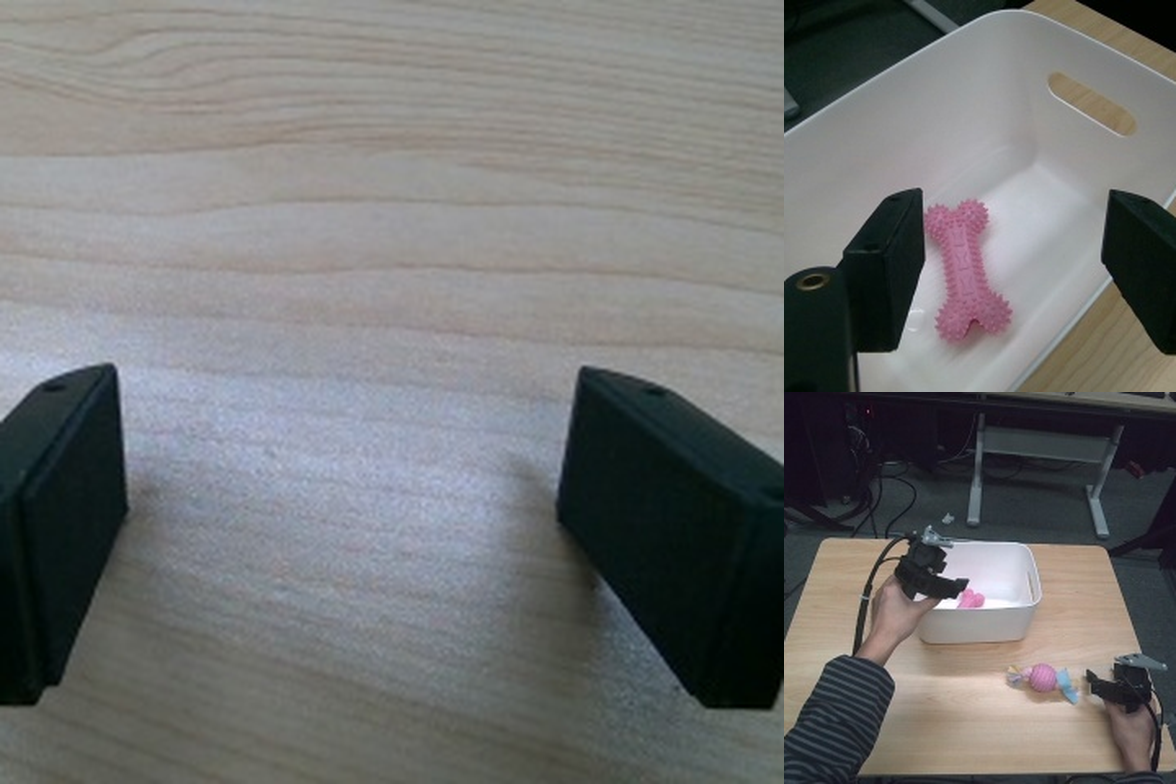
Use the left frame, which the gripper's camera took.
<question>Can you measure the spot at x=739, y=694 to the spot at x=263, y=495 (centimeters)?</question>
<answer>6.2 cm</answer>
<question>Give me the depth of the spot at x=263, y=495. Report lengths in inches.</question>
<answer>4.1 in</answer>
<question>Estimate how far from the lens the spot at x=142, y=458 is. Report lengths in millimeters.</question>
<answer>103 mm</answer>
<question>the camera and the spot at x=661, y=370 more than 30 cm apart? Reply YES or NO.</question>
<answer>NO</answer>
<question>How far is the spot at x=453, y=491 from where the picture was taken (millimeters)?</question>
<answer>108 mm</answer>
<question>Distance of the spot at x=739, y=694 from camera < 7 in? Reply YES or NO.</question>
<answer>YES</answer>
